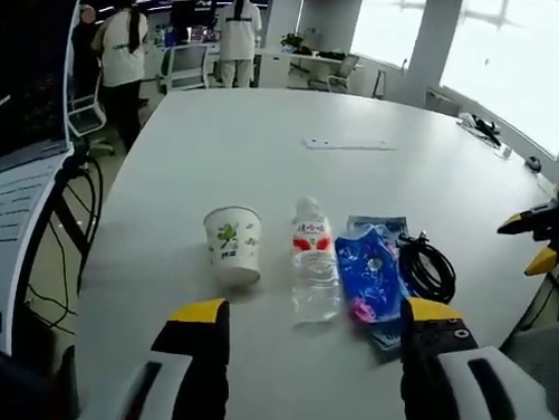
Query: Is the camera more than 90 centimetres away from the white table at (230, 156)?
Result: nope
